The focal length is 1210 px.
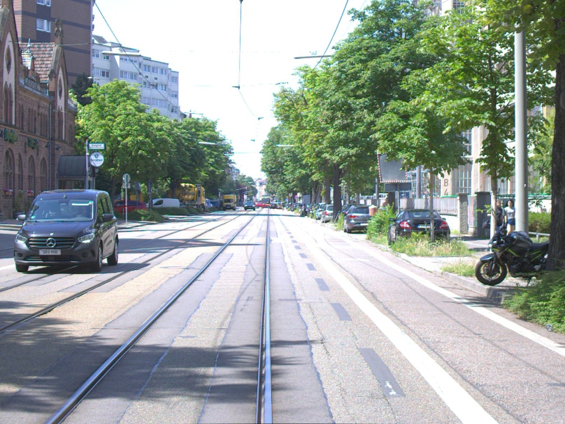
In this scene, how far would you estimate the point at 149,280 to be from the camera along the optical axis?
2376 cm

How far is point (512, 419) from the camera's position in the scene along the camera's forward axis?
883cm

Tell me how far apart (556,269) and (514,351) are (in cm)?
717

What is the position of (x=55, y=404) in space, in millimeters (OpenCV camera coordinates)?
(-1738, 1459, 9255)

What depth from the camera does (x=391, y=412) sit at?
8.90 meters

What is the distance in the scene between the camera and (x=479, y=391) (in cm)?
1012

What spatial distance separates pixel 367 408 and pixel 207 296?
433 inches

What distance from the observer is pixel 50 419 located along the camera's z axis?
8.61m

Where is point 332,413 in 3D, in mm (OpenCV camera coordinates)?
(371, 1472, 8897)

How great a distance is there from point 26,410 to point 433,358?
4.73 meters

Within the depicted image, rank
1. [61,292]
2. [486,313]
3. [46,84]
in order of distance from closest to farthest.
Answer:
[486,313] → [61,292] → [46,84]

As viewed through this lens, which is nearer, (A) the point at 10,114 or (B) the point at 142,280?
(B) the point at 142,280

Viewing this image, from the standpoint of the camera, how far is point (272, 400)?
9533 mm

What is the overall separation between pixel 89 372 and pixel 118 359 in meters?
0.81

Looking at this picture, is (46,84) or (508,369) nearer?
(508,369)

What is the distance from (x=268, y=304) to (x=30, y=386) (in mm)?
8627

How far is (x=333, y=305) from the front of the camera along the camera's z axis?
59.8 ft

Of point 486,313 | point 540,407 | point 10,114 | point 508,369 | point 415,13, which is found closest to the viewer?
point 540,407

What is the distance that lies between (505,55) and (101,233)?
9652mm

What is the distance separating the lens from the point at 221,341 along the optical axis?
13.3 metres

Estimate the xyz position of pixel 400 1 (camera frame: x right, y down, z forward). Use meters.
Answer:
(4.68, -8.31, 48.13)

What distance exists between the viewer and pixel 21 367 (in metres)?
11.1

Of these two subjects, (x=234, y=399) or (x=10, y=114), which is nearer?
(x=234, y=399)
